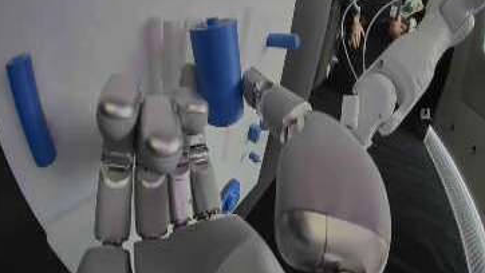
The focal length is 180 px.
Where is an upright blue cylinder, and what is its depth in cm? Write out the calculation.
Position in the image: (219, 67)
Edge pixels: (196, 74), (240, 70)
Apparent size = sqrt((240 - 196)^2 + (74 - 70)^2) = 44 px
Physical size ≈ 3.1 cm
Depth = focal length * physical size / apparent size = 180 * 3.1 / 44 = 12.7 cm
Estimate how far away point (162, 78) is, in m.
0.140
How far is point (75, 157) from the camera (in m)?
0.100
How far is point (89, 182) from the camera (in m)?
0.113
